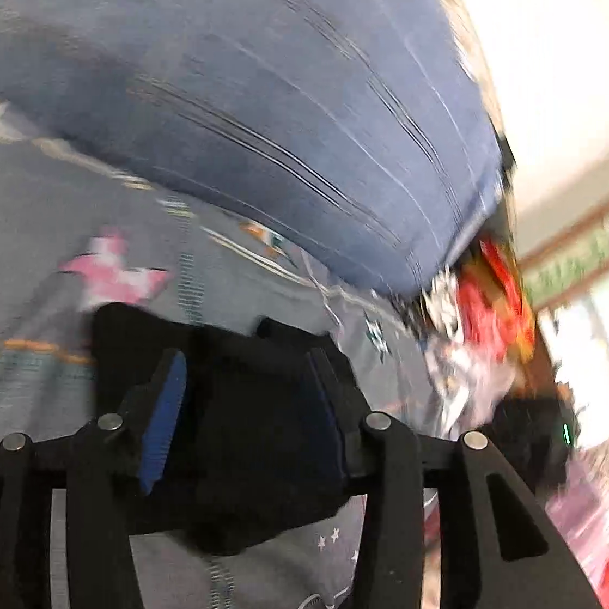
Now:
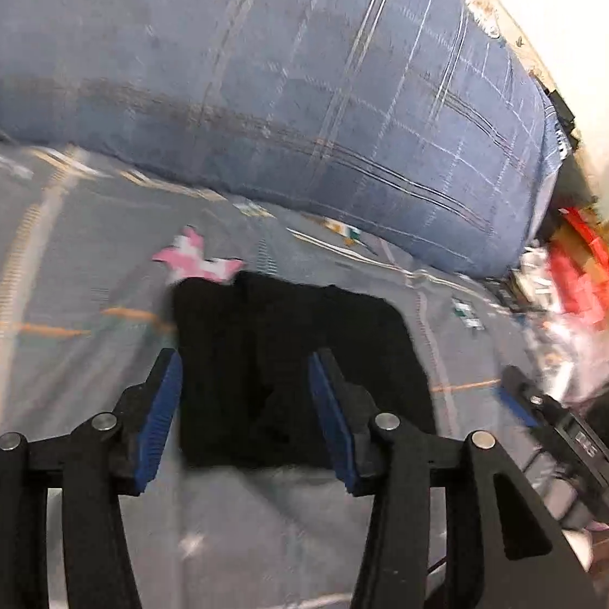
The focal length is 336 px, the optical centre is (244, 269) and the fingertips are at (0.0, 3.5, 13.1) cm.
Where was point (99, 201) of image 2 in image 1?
[8, 174]
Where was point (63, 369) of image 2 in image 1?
out of view
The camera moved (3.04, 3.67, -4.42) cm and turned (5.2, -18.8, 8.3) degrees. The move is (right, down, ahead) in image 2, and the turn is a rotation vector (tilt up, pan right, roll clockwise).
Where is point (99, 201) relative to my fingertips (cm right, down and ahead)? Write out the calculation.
Match in image 1: (8, 174)
Lens distortion: too large to triangulate
Depth ≈ 29.6 cm
Right of the camera ≈ -13.9 cm
Down from the camera ≈ -6.5 cm
From the fingertips = (right, down, depth) − fingertips = (-13.9, -6.5, 29.6) − (0.0, 3.5, 13.1) = (-13.9, -10.0, 16.5) cm
Between the fingers? no
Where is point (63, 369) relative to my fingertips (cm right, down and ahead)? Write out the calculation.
Match in image 1: out of view, so can't triangulate
Depth ≈ 17.6 cm
Right of the camera ≈ -11.0 cm
Down from the camera ≈ 6.0 cm
From the fingertips = (right, down, depth) − fingertips = (-11.0, 6.0, 17.6) − (0.0, 3.5, 13.1) = (-11.0, 2.5, 4.5) cm
Between the fingers? no
